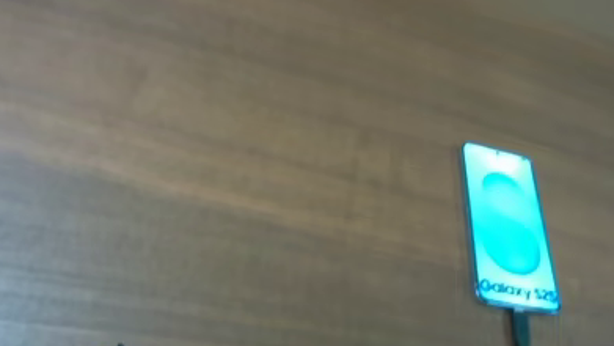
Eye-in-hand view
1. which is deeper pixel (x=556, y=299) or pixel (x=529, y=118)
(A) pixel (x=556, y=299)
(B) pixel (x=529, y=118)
(B)
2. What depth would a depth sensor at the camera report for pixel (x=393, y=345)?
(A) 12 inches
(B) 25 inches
(A)
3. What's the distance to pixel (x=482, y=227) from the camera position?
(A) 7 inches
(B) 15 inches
(B)
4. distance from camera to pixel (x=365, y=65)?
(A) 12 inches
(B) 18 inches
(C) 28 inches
(B)
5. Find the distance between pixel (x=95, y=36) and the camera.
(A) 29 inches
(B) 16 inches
(B)
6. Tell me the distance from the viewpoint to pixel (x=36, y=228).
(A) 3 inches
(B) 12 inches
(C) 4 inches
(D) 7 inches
(B)
